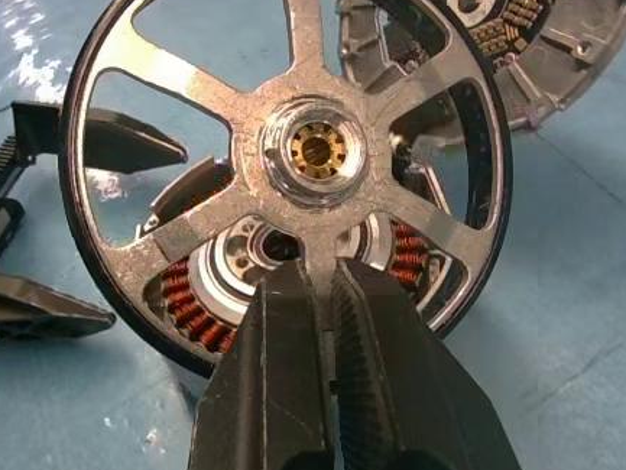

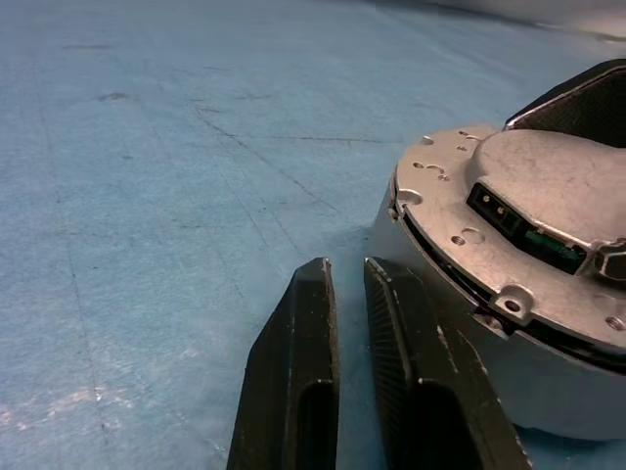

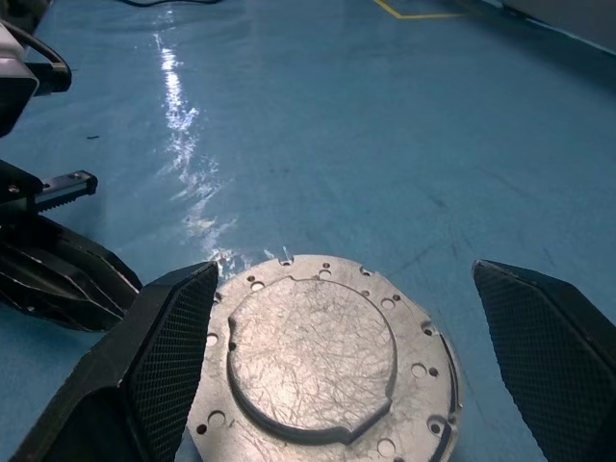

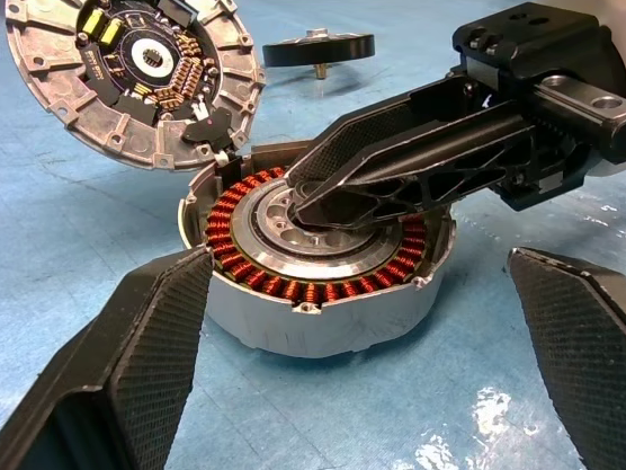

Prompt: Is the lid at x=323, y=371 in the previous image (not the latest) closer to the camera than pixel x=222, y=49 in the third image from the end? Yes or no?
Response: Yes.

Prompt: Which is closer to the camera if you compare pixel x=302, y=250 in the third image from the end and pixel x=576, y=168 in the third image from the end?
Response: Pixel x=576, y=168 in the third image from the end.

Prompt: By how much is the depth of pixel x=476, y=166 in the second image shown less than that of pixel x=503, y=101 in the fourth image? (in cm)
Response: 3.8 cm.

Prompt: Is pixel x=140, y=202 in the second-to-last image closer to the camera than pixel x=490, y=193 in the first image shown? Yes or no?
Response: No.

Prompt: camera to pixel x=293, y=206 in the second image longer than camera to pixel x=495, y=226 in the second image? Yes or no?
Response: Yes.

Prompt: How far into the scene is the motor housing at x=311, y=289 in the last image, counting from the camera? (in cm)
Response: 13.5 cm.

